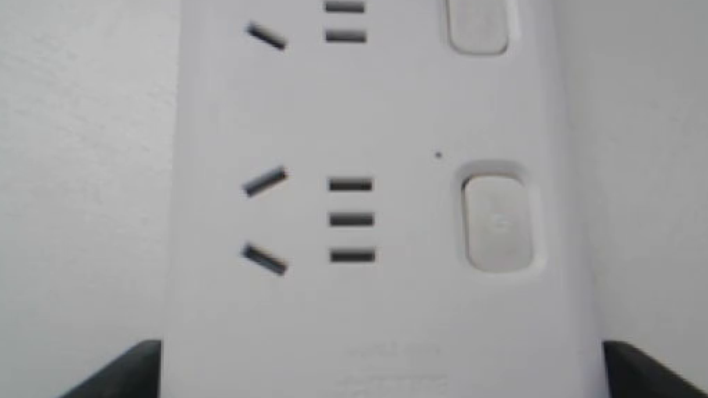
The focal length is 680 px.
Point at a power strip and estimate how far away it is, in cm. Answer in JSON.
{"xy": [385, 377], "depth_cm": 10.1}
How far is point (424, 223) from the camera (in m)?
0.110
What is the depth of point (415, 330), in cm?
10.4
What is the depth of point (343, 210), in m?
0.110
